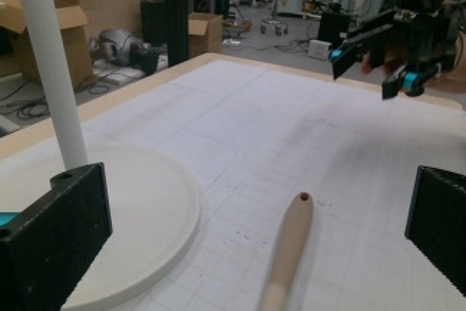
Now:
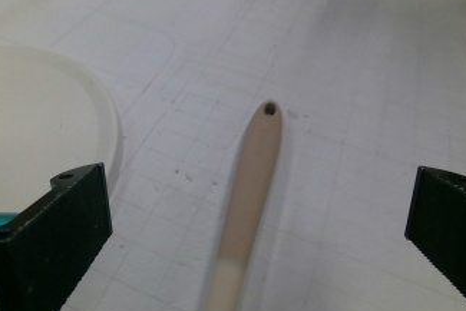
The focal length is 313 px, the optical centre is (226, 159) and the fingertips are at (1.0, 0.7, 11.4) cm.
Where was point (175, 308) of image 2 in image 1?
out of view
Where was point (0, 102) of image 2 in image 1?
[123, 179]
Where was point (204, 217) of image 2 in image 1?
[257, 263]
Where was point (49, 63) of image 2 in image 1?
[154, 158]
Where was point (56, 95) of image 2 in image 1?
[159, 178]
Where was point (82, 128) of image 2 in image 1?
[176, 199]
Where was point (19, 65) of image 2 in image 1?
[135, 157]
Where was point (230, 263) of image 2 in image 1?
[277, 286]
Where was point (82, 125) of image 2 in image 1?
[176, 198]
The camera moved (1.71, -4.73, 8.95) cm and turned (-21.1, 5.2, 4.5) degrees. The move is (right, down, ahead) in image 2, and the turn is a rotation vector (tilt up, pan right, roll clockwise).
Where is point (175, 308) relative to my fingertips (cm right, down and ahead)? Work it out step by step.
Same point in image 1: out of view, so can't triangulate
Estimated depth: about 15.1 cm
Right of the camera = (x - centre x) * depth / focal length = (175 - 226) * 15.1 / 313 = -2.5 cm
Down from the camera = (y - centre y) * depth / focal length = (308 - 159) * 15.1 / 313 = 7.2 cm
Offset = (right, down, depth) - fingertips = (-2.5, 7.2, 15.1) - (1.0, 0.7, 11.4) = (-3.5, 6.5, 3.7) cm
If I closed now, would that point be between the fingertips? no
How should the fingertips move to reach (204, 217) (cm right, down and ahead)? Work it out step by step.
Same point in image 1: (257, 263)
Lens distortion: small
Corrected for the turn = (257, 263) rotated by (21.1, -5.2, -4.5) degrees = (231, 142)
Parallax in y = 142 - 217 = -75 px
Pixels from centre = 142 - 159 = -17 px
Depth = (focal length * move down - pixels from centre * move ahead) / parallax = (313 * (-4.73) - (-17) * 8.95) / (-75) = (-1480.49 - (-152.15)) / (-75) = -1328.34 / (-75) = 17.7 cm
Right of the camera = (x - centre x) * depth / focal length = (204 - 226) * 17.7 / 313 = -1.2 cm
Down from the camera = (y - centre y) * depth / focal length = (217 - 159) * 17.7 / 313 = 3.3 cm
Offset = (right, down, depth) - fingertips = (-1.2, 3.3, 17.7) - (1.0, 0.7, 11.4) = (-2.2, 2.6, 6.3) cm
If I closed now, would that point be between the fingertips? no
